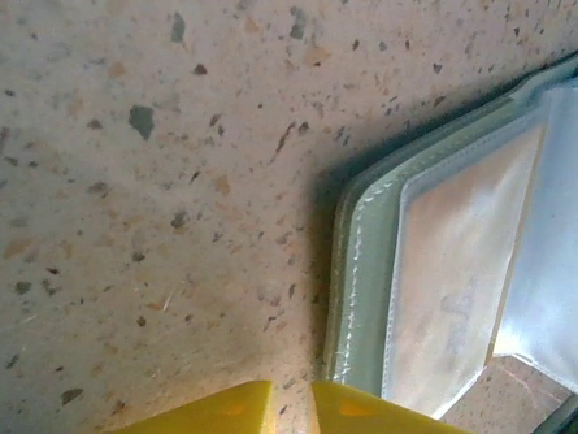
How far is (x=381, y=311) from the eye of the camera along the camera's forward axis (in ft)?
0.332

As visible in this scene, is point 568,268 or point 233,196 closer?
point 233,196

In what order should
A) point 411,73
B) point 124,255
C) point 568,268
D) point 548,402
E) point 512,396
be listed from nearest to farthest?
point 124,255 → point 411,73 → point 568,268 → point 512,396 → point 548,402

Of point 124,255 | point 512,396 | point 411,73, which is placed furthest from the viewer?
point 512,396

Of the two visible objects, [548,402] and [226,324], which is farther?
[548,402]

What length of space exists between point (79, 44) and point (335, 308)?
6.4 cm

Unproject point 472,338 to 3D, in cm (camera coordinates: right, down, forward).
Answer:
(5.3, 3.5, 14.5)

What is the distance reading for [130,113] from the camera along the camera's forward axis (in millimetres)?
61

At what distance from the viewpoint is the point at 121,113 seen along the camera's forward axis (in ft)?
0.198

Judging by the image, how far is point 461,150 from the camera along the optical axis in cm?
10.0

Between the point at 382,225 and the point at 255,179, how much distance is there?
2.6 centimetres

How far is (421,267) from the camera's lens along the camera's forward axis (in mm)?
106

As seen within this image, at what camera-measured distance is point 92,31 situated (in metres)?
0.055

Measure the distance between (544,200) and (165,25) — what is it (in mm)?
121

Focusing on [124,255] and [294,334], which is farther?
[294,334]

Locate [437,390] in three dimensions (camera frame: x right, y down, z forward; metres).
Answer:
(0.042, 0.049, 0.142)

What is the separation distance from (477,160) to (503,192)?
0.021 meters

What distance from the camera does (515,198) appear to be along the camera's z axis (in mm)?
130

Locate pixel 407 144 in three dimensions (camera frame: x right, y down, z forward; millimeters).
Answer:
(24, -15, 104)

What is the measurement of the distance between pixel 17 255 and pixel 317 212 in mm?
51

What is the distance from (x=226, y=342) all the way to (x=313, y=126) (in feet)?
0.132

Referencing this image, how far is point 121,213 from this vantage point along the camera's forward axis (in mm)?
65

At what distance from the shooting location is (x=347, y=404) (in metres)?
0.078
